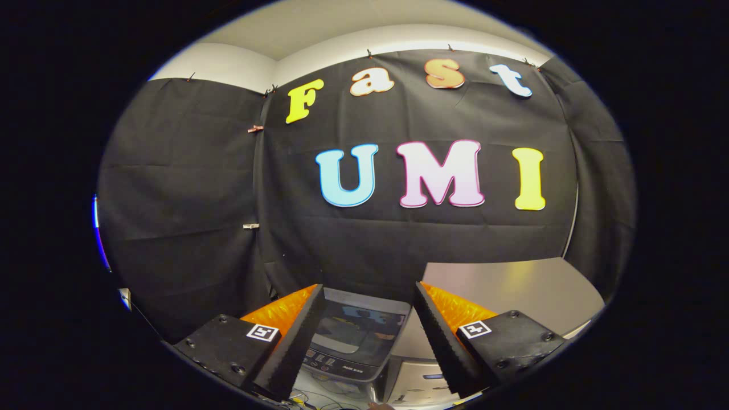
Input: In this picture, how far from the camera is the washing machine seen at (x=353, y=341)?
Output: About 37.0 centimetres
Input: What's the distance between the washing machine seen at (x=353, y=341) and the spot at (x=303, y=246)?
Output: About 70.9 centimetres
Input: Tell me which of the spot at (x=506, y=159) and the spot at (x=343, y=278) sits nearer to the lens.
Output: The spot at (x=506, y=159)
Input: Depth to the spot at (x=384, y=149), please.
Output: About 77.2 centimetres
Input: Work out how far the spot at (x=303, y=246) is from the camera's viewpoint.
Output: About 97.7 centimetres
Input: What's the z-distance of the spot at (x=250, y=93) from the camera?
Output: About 87.1 centimetres
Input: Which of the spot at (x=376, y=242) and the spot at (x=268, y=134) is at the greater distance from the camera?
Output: The spot at (x=268, y=134)
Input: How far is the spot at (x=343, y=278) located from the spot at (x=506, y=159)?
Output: About 100.7 centimetres
